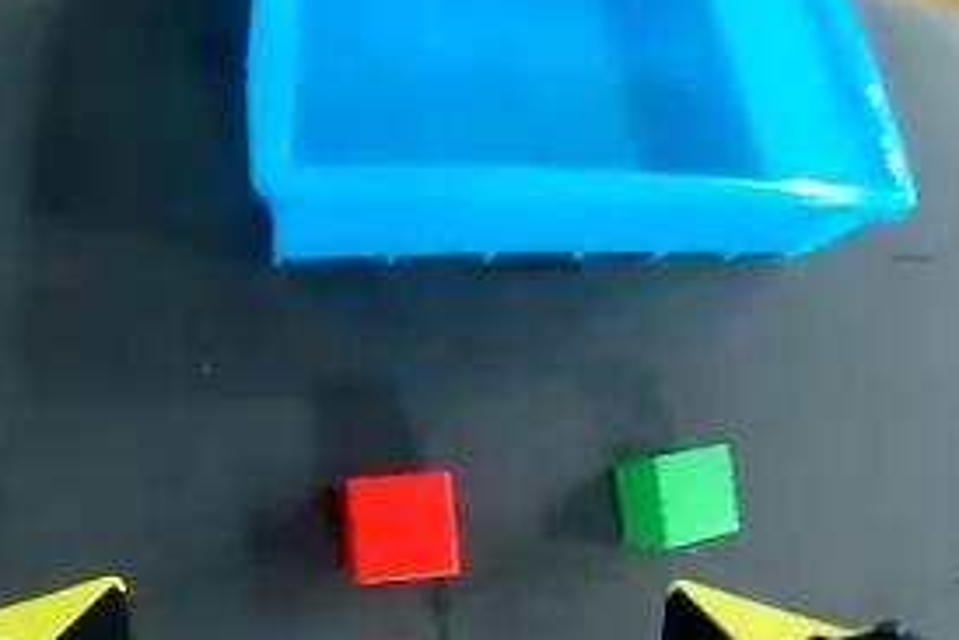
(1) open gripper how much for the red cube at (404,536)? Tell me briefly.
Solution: A gripper closing on the red cube at (404,536) needs an opening of about 31 mm.
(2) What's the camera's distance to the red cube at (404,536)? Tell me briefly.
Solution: In camera coordinates, the red cube at (404,536) has a depth of 200 mm.
